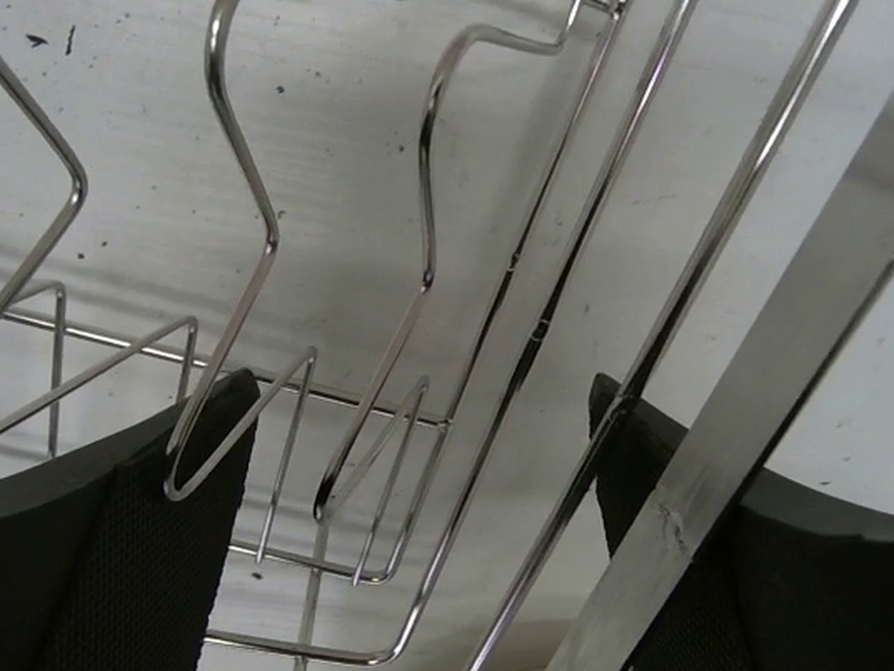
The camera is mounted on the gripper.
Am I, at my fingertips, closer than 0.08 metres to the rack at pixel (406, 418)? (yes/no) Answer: yes
